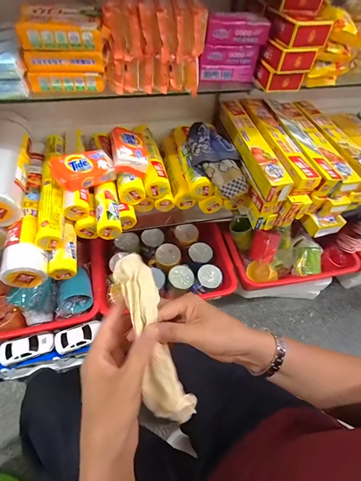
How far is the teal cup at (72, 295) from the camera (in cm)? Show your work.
Edge pixels: (79, 267), (79, 314)
Actual size ≈ 13.5 cm
Size in pixels = 314 − 267 = 47 px
Focal length ≈ 260 px
Distance = focal length × actual size / size in pixels = 260 × 13.5 / 47 = 74.7 cm
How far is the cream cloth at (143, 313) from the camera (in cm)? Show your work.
Edge pixels: (122, 257), (180, 424)
Actual size ≈ 19.9 cm
Size in pixels = √((180 − 122)² + (424 − 257)²) = 177 px
Distance = focal length × actual size / size in pixels = 260 × 19.9 / 177 = 29.2 cm
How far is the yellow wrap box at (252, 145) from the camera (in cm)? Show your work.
Edge pixels: (221, 103), (284, 199)
Actual size ≈ 25.9 cm
Size in pixels = √((284 − 221)² + (199 − 103)²) = 115 px
Distance = focal length × actual size / size in pixels = 260 × 25.9 / 115 = 58.6 cm
